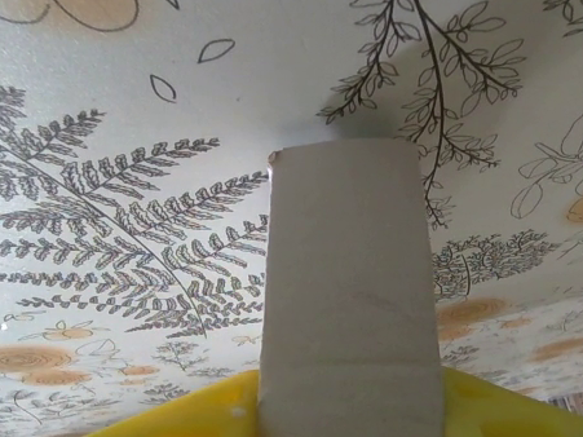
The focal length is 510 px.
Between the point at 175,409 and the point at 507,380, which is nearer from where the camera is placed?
the point at 175,409

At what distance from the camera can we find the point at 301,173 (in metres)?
0.09

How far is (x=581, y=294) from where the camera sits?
9.02 inches

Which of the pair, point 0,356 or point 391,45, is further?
point 0,356

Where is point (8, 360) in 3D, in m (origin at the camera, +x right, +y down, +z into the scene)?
(-0.115, 0.058, 0.217)

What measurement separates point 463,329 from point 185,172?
0.20 meters

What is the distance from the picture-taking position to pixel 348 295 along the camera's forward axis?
83 millimetres

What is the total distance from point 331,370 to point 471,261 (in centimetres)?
11.2

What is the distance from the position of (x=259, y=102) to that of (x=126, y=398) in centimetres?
28.1

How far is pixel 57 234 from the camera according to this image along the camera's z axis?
12.6 cm

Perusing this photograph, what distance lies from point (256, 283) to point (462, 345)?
188mm

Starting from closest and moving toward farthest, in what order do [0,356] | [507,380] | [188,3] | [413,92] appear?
[188,3] < [413,92] < [0,356] < [507,380]

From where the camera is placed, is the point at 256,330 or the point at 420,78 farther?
the point at 256,330

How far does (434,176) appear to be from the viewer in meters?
0.12

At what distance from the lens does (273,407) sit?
7.8cm

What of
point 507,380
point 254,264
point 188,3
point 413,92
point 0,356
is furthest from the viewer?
point 507,380

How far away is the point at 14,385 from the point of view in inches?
10.13

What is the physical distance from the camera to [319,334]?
0.08m

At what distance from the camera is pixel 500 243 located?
16.2 centimetres

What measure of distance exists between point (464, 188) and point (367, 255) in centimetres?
5.3

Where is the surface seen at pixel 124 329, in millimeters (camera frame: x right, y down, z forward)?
(-63, 42, 198)

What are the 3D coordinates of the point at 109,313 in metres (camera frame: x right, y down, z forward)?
(-0.062, 0.033, 0.179)
